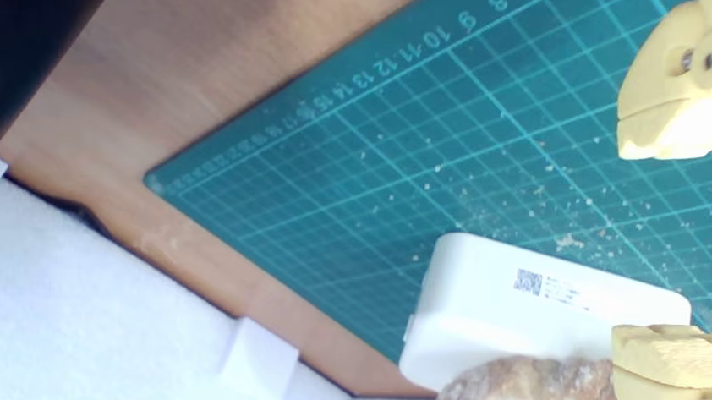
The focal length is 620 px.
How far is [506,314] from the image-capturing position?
0.369 metres

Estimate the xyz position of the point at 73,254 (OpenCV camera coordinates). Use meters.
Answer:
(-0.264, 0.051, 0.561)

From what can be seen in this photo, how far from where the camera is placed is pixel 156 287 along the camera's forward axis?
60.7 cm

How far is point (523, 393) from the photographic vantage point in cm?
34.3

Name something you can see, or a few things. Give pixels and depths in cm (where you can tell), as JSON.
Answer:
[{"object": "green cutting mat", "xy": [434, 122]}, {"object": "white block", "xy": [518, 309], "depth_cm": 37.1}]

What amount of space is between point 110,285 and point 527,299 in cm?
39.1

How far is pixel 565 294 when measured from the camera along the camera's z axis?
14.80 inches

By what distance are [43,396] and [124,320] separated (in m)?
0.099

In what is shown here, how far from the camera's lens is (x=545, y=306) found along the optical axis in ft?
1.221

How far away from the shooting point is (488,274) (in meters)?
0.381

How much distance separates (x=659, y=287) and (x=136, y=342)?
44.2cm

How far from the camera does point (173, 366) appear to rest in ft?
1.967

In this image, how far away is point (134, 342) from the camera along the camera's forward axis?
22.77 inches

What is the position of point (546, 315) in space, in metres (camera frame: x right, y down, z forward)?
(0.108, 0.066, 0.370)

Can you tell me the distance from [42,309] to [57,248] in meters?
0.058
